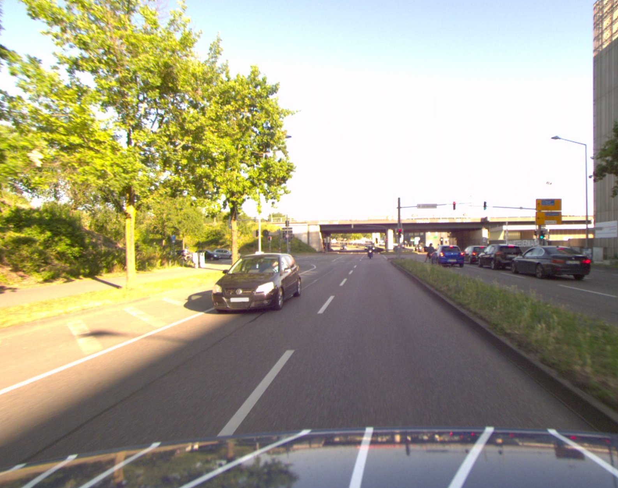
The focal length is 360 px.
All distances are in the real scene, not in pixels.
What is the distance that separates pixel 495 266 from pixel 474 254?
6.29 meters

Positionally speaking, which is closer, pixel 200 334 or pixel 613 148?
pixel 200 334

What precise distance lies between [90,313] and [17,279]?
29.8 ft

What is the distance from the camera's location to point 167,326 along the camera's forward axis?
8717mm

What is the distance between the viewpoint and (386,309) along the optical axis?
899 centimetres

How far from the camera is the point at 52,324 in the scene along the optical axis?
931 centimetres

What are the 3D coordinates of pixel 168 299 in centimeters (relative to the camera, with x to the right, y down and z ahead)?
(-477, 198, 1373)

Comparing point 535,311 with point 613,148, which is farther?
point 613,148

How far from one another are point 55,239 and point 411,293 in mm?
18578

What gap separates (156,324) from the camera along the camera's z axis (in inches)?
356

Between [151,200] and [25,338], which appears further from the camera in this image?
[151,200]

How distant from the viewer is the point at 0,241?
60.8 feet

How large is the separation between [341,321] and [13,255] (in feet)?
55.8

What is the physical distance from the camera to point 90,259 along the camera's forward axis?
2117cm

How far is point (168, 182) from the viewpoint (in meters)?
16.5

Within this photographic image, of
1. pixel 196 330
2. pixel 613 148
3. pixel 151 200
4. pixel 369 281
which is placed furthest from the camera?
pixel 613 148

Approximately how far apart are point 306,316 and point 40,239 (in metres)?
17.6

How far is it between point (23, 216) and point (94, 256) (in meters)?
3.53

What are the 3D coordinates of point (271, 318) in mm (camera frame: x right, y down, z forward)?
(-794, 1793, 8850)

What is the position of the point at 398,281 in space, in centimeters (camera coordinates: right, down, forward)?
(419, 168, 1561)

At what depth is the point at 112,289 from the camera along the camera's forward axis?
1580 centimetres

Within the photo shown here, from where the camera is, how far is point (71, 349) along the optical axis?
7.23 meters

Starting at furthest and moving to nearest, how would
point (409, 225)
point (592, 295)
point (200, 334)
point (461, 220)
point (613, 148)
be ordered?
point (409, 225)
point (461, 220)
point (613, 148)
point (592, 295)
point (200, 334)
